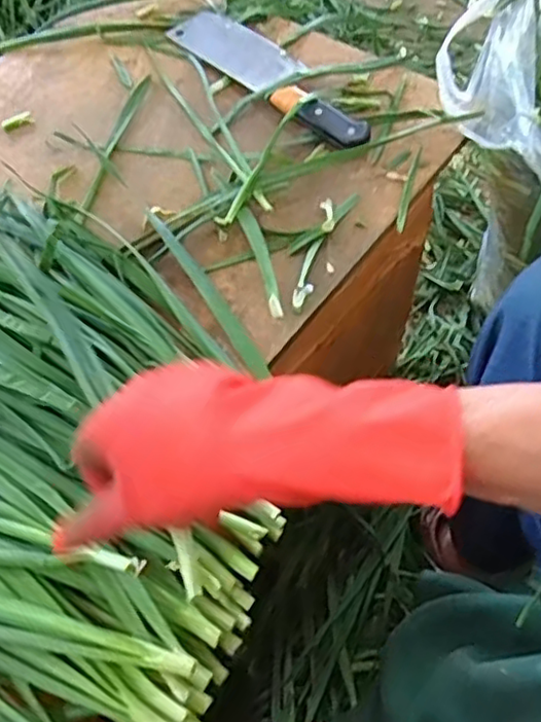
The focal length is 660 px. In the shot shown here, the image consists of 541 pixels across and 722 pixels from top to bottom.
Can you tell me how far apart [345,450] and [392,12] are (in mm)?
1308

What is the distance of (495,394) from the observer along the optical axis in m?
0.29

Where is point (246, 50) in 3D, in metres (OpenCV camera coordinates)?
(-0.024, -0.311, 0.657)

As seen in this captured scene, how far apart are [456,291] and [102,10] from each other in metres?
0.57

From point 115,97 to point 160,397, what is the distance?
0.46 m

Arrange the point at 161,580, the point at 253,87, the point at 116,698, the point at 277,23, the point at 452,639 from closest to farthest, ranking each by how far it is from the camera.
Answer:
the point at 116,698 < the point at 161,580 < the point at 452,639 < the point at 253,87 < the point at 277,23

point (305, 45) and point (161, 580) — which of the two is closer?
point (161, 580)

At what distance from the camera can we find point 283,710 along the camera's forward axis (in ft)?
2.10

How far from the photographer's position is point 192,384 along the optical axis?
306 mm

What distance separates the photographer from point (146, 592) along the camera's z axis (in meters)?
0.36

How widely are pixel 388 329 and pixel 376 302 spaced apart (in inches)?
6.78

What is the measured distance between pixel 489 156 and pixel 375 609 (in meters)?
0.47

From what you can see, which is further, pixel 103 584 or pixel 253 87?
pixel 253 87

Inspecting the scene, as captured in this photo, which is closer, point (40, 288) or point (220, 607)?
point (220, 607)

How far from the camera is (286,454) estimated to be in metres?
0.27

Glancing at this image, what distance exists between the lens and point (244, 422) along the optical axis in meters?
0.28

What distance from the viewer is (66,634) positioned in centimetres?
33.9

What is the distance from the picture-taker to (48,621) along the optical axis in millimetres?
343

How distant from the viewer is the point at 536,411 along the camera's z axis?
0.903 ft

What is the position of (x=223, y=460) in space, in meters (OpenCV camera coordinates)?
(-0.019, 0.041, 0.276)

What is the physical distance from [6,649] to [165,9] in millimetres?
656

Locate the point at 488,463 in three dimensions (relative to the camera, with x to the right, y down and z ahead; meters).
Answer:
(0.093, 0.043, 0.275)

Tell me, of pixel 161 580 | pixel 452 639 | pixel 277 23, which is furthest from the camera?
pixel 277 23
